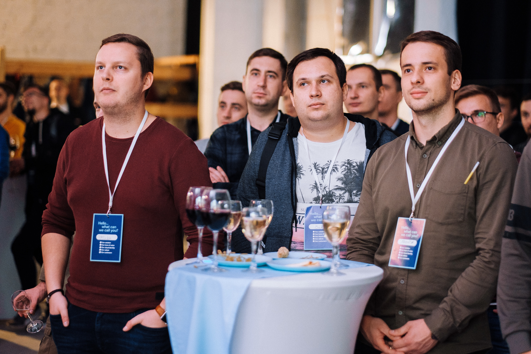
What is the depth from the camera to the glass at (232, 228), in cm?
367.4
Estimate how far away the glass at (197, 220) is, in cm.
362.1
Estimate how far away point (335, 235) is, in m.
3.42
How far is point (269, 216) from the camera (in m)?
3.70
